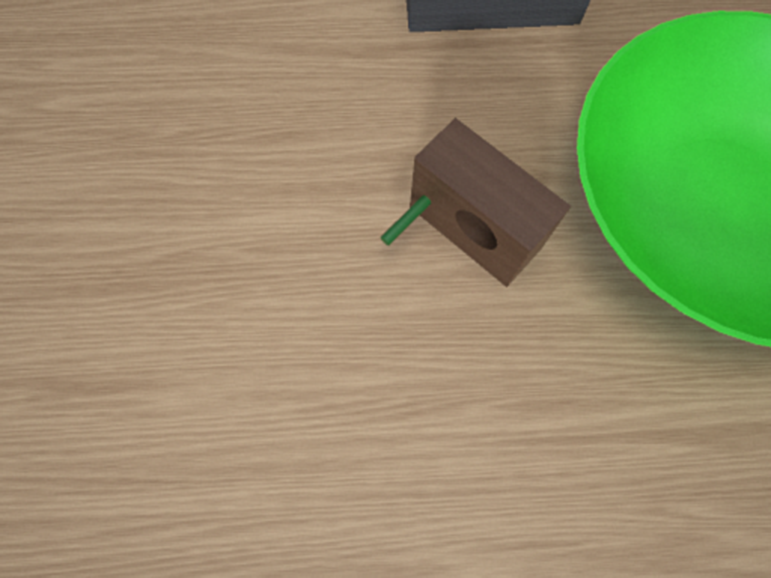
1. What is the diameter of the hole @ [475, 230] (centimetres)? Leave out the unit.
2.4
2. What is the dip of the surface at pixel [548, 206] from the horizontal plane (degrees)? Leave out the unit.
0
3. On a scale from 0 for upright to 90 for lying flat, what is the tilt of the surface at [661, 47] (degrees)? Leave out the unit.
32
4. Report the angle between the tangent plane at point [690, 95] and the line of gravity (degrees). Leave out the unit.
53
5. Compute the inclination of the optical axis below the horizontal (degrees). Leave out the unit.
72
